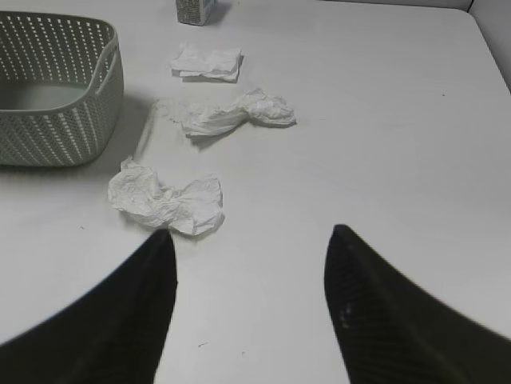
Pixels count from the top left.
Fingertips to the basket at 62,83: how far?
43.9 centimetres

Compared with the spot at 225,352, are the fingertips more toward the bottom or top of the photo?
top

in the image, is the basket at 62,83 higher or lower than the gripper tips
higher

